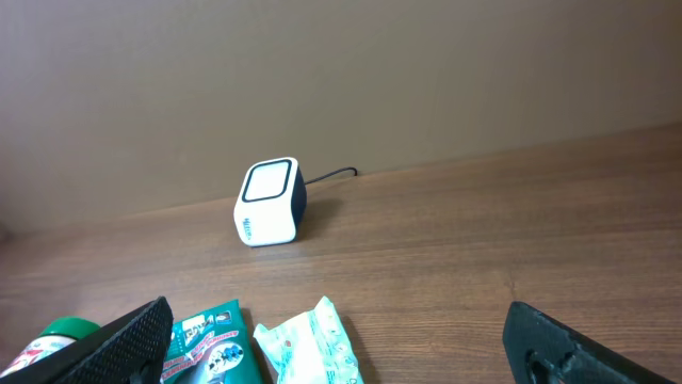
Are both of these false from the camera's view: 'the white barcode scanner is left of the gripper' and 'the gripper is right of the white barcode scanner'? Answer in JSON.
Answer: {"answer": "no"}
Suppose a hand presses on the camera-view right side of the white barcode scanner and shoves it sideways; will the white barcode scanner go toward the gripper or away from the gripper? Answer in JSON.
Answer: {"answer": "away from the gripper"}
